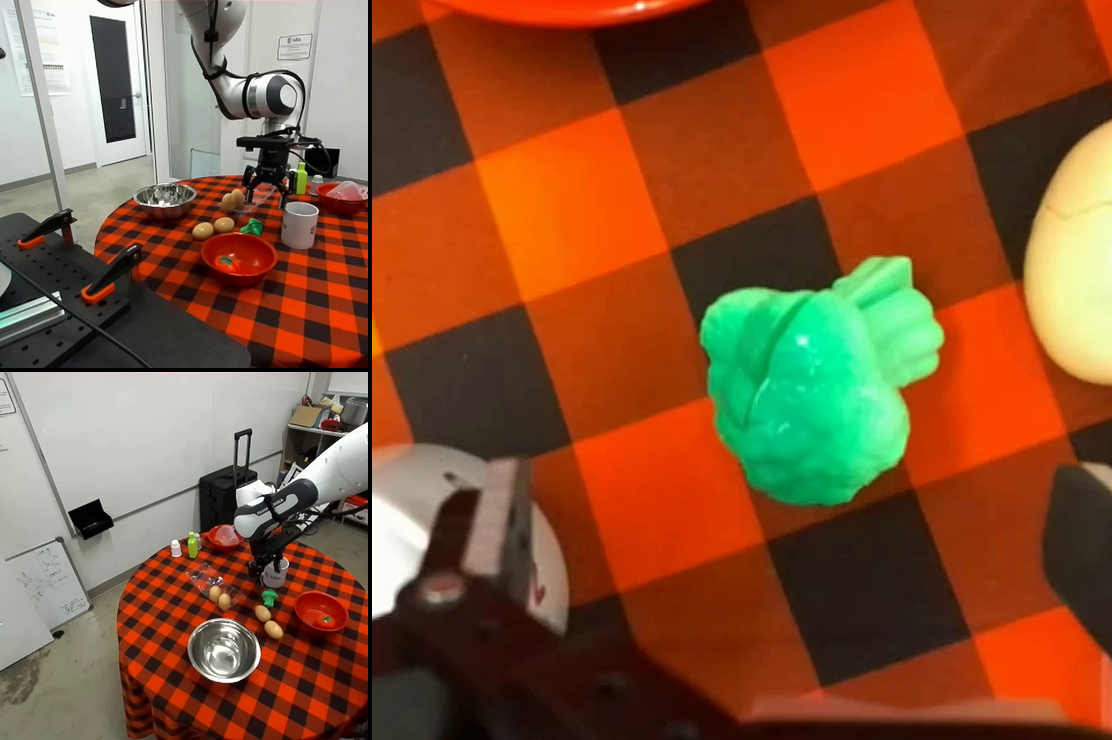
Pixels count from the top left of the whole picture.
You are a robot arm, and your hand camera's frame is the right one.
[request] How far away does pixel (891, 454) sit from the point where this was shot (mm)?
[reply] 203 millimetres
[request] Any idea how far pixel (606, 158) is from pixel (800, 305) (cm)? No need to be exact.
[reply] 8 centimetres
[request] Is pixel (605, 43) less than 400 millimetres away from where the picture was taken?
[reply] Yes
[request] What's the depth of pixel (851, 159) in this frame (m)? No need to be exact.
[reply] 0.25 metres
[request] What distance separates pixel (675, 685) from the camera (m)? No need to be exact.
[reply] 0.09 metres
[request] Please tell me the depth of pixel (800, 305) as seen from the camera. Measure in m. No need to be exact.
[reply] 0.20 metres
